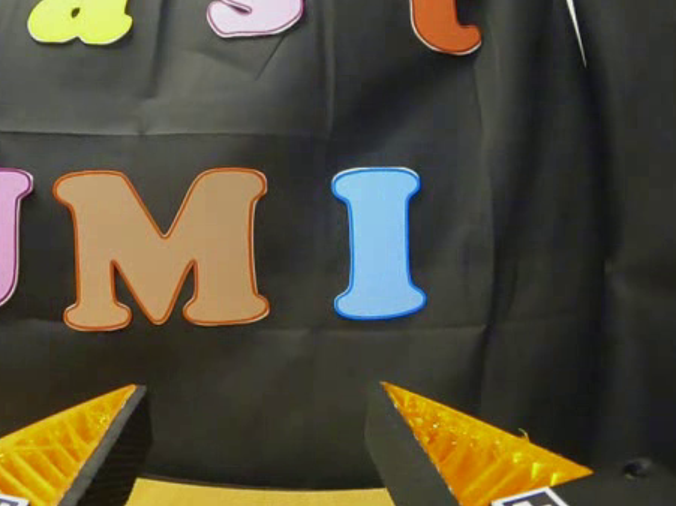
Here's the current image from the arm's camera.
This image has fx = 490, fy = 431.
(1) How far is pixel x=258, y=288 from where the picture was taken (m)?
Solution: 0.809
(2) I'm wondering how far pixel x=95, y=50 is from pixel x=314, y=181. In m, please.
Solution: 0.527
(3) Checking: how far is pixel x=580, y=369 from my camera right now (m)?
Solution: 0.867
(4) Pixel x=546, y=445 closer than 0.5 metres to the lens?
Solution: no
